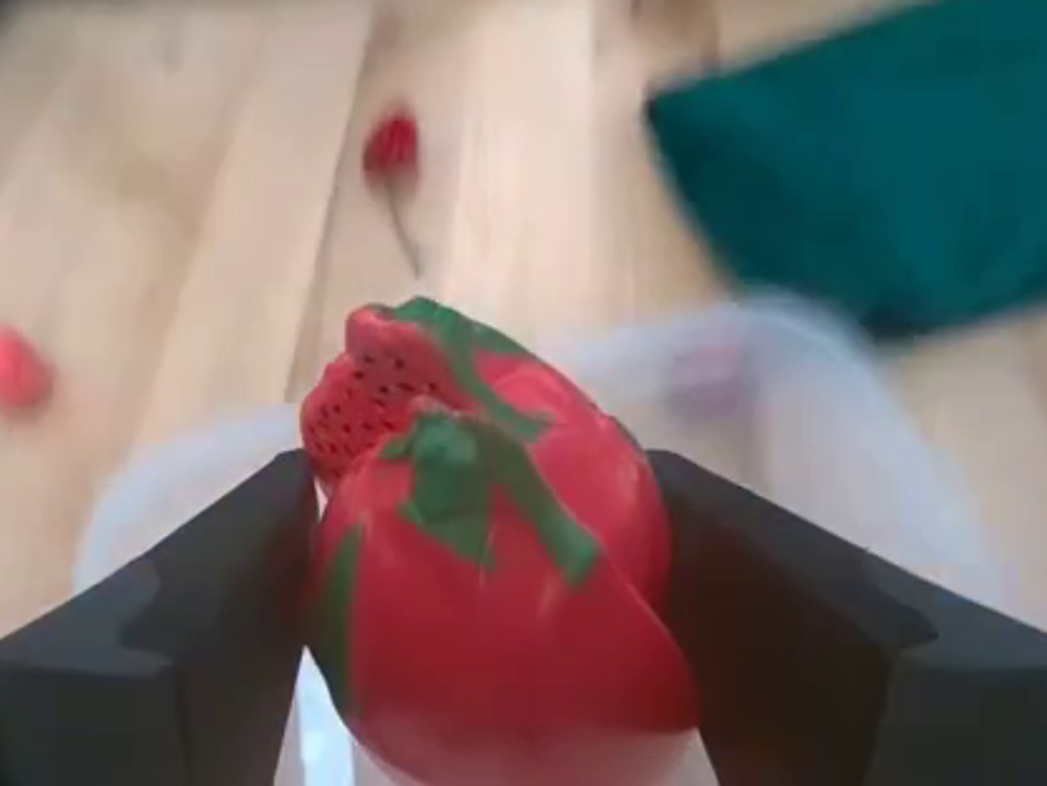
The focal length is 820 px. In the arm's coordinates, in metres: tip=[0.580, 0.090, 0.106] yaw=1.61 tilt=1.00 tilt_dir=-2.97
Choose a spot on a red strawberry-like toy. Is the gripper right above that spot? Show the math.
Red strawberry-like toy: pixel (479, 537)
Spot straight below the gripper: (487, 479)
Offset right in the picture ≈ 0.000 m
Offset up in the picture ≈ -0.016 m
Picture right, in the arm's axes = (cos(yaw), sin(yaw)) = (cos(1.61), sin(1.61)) = (-0.039, 0.999)
Picture up, in the arm's axes = (-sin(yaw), cos(yaw)) = (-0.999, -0.039)
Move = offset right * picture right + offset up * picture up = 0.000 * (-0.039, 0.999) + (-0.016) * (-0.999, -0.039) = (0.016, 0.001) m
Target = tip + move = (0.580, 0.090) + (0.016, 0.001) = (0.596, 0.091) m
Length of the move = sqrt(0.016^2 + 0.001^2) = 0.016 m
Lined up (within 0.02 m)? 0.016 < 0.02, so yes
